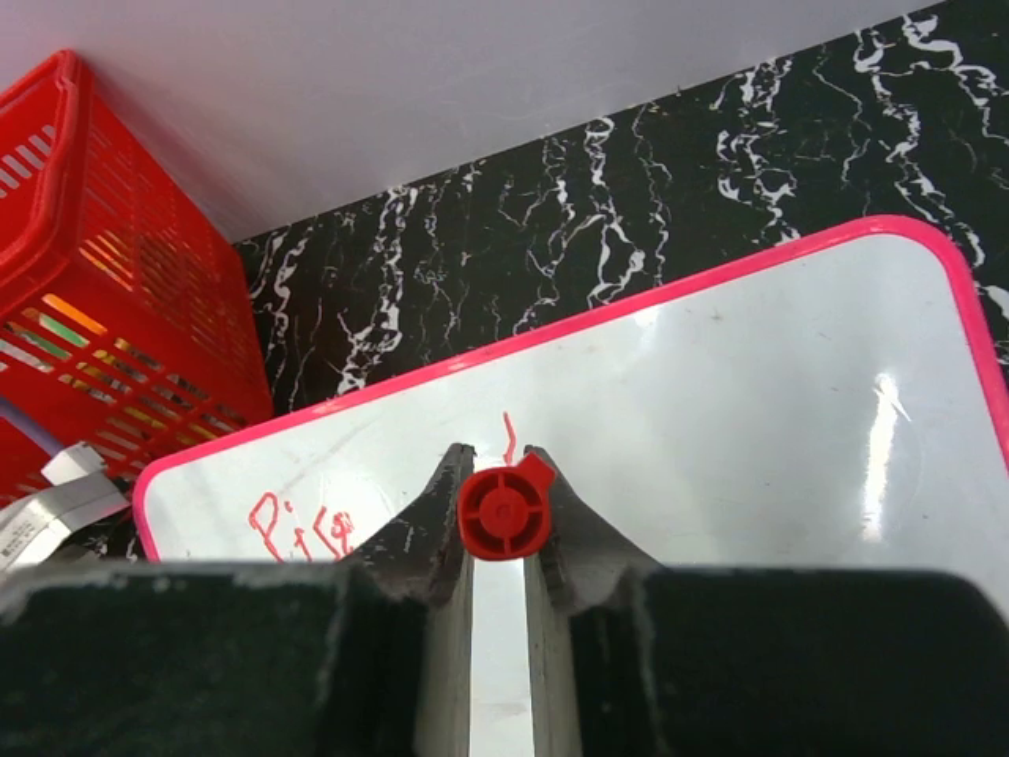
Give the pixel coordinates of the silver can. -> I can't tell, because I don't see any silver can.
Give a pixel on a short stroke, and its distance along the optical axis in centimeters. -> x=511, y=431, 23.0 cm
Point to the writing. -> x=295, y=529
